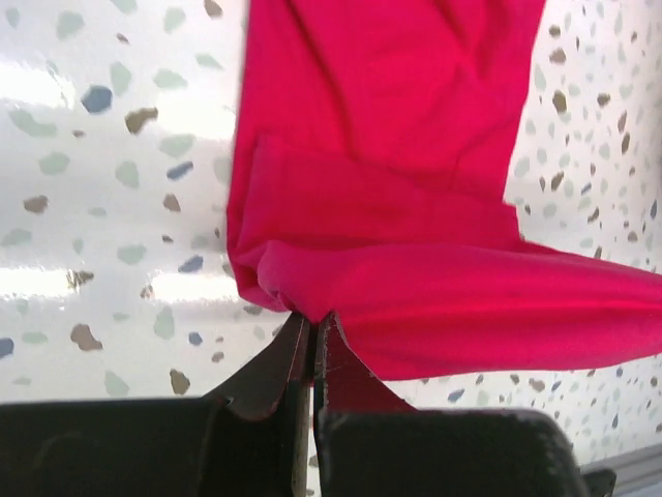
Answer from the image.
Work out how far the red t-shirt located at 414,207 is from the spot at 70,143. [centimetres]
22.0
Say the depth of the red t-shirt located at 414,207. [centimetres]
30.2
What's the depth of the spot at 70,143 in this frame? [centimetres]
21.1
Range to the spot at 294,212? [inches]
10.4
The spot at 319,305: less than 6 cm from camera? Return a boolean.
False
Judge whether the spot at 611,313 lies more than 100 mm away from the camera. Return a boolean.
True
